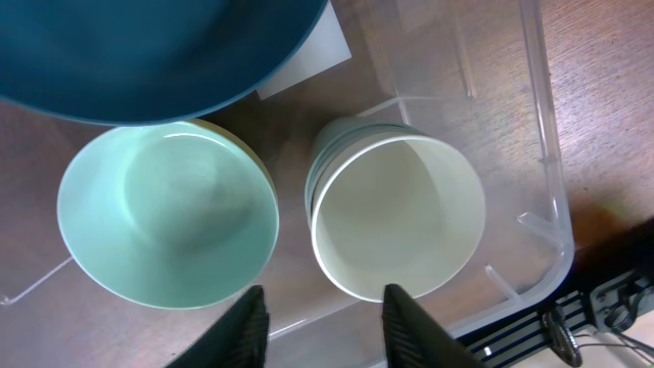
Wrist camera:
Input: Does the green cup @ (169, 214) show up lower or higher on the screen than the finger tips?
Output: The green cup @ (169, 214) is higher in the image.
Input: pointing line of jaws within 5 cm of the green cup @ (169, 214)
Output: no
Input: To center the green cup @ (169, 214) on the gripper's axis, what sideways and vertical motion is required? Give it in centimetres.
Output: To center the green cup @ (169, 214) on the tool axis, the gripper moves 11.2 cm left and 5.0 cm down.
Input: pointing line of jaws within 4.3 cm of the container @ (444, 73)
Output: no
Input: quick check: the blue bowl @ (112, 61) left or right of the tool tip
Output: Easy: left.
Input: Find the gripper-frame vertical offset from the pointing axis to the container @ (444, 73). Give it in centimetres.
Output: For the arm to point straight at the container @ (444, 73), its up/down shift in the gripper's own frame is 3.7 cm up.
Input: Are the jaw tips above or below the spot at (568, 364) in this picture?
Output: In the picture, the jaw tips are above the spot at (568, 364).
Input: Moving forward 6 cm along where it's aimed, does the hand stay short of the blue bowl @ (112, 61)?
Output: yes
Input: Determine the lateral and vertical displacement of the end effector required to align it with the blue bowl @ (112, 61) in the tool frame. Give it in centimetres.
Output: It's 11.8 cm left and 5.3 cm up in the gripper's frame.
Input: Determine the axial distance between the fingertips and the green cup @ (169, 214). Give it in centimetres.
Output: 13.0 cm or so.
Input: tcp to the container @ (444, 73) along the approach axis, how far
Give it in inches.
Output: Roughly 7.7 in.
